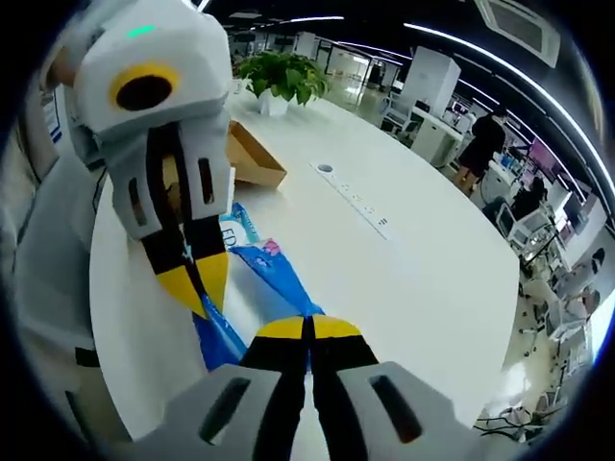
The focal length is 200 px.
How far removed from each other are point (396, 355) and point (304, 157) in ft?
1.69

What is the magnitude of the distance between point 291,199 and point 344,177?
18.0 cm

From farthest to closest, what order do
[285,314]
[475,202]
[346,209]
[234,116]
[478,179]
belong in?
[475,202]
[478,179]
[234,116]
[346,209]
[285,314]

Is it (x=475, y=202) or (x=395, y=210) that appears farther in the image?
(x=475, y=202)

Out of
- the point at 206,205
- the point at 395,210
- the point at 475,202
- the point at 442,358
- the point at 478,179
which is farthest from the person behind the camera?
the point at 475,202

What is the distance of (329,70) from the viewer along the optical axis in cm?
536.8

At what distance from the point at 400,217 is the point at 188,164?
45.9 centimetres

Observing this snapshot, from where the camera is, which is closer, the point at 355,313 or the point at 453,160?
the point at 355,313

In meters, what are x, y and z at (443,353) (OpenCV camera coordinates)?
(0.233, 0.219, 0.237)

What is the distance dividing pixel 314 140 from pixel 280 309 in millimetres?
620

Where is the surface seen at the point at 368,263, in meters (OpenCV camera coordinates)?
(0.107, 0.065, 0.342)

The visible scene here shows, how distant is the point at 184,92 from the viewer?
0.06 m

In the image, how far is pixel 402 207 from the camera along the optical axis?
1.578 ft

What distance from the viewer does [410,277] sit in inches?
13.34

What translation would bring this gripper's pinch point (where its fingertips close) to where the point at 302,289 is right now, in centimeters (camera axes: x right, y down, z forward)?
(-1.5, -1.1, 1.0)

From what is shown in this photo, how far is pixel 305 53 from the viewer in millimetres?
4761

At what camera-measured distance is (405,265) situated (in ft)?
1.17

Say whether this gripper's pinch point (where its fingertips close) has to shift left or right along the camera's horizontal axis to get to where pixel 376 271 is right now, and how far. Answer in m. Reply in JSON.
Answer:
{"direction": "right", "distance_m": 0.108}

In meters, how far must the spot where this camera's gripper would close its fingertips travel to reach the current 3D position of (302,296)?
0.02

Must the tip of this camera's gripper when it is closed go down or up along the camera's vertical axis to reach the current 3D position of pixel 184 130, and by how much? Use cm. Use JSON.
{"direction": "up", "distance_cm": 10.9}

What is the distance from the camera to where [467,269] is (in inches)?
15.09

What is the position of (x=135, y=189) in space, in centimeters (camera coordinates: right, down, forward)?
(-9.4, -2.0, 7.9)

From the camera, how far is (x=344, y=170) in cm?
54.2

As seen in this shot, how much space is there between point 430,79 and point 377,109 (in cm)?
186.5

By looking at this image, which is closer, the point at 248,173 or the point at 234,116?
the point at 248,173

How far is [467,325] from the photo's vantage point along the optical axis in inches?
10.98

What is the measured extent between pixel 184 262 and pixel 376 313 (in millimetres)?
276
